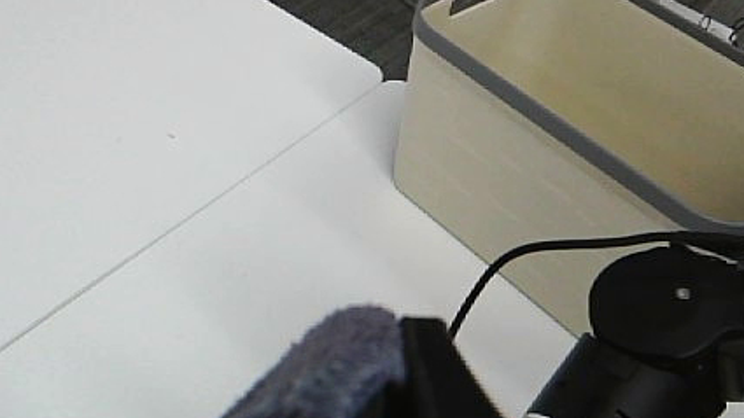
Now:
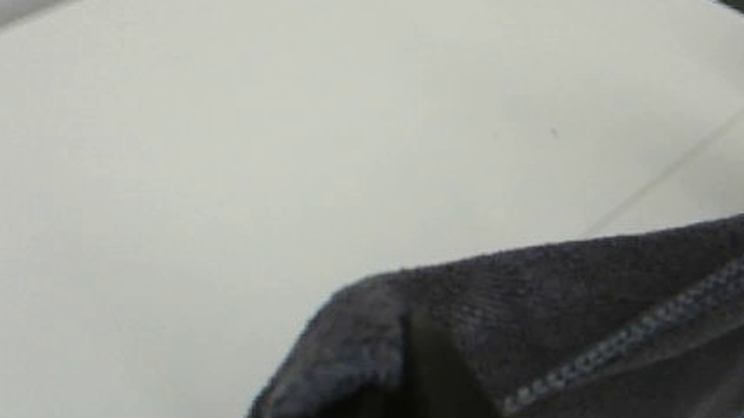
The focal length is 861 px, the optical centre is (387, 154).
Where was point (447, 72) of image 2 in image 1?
[78, 84]
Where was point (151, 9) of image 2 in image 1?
out of view
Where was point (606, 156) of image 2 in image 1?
[210, 154]
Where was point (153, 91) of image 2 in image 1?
out of view
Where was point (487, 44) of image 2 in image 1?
[119, 61]
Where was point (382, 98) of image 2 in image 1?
[12, 106]
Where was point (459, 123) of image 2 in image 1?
[84, 127]
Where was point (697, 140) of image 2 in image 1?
[286, 141]
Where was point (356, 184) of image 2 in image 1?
out of view
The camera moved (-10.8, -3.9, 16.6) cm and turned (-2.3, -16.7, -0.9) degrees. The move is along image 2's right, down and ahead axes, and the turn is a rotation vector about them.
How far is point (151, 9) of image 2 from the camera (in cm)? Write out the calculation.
Match in image 1: out of view, so can't triangulate
Estimated depth ≈ 91.8 cm
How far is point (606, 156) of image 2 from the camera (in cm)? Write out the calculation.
Match in image 1: (210, 154)
Lens distortion: small
Without the rotation = (210, 154) rotated by (2.3, 16.7, 0.9) degrees = (464, 119)
Disparity in x = 464 − 606 = -142 px
Pixels from centre = 464 − 387 = 77 px
Depth = (focal length × move right − pixels from centre × move ahead) / disparity = (861 × (-10.8) − 77 × 16.6) / (-142) = (-9298.8 − 1278.2) / (-142) = -10577 / (-142) = 74.5 cm
